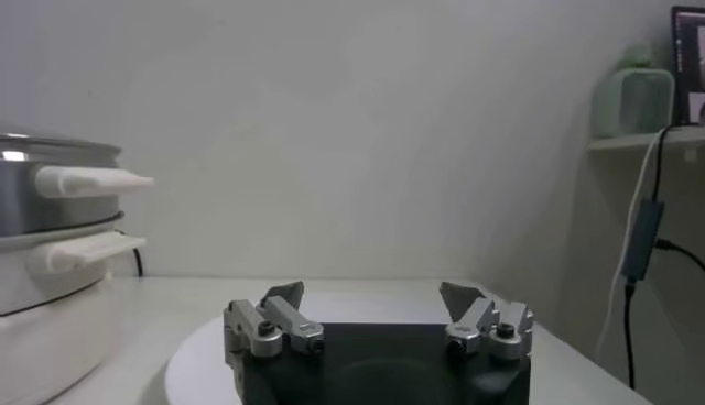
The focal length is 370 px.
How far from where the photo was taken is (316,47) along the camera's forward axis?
0.639 metres

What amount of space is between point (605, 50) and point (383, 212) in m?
0.519

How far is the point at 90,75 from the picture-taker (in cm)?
62.0

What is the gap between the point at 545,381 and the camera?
0.360 m

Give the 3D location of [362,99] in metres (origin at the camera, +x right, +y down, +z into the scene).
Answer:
(0.011, -0.192, 0.656)

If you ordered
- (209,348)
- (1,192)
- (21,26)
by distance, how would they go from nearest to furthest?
1. (1,192)
2. (209,348)
3. (21,26)

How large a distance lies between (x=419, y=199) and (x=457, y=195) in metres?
0.075

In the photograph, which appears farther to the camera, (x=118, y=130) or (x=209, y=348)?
(x=118, y=130)

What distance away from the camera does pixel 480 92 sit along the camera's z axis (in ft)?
2.205

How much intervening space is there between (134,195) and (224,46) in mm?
305

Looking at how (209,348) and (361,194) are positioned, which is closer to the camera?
(209,348)

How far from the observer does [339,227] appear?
0.677m

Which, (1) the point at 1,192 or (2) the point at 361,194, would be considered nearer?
(1) the point at 1,192

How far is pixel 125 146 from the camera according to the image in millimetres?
635

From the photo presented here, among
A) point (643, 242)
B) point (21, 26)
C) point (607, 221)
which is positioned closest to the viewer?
point (643, 242)

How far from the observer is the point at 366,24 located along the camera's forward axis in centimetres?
64.0

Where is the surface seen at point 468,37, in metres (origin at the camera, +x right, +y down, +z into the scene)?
(0.203, -0.306, 0.658)

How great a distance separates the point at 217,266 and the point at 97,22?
46.1 centimetres

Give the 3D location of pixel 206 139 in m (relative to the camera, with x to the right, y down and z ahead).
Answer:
(-0.265, -0.119, 0.643)

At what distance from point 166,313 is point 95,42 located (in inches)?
18.75

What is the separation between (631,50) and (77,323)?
93.5cm

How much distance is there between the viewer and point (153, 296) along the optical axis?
1.836ft

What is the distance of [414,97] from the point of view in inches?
26.09
